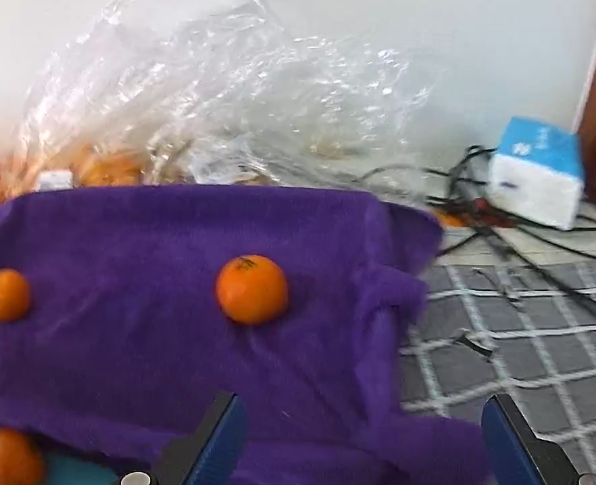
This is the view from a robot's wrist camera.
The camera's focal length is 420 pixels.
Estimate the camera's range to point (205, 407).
0.209 m.
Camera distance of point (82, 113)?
0.377 m.
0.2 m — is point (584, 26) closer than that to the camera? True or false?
False.
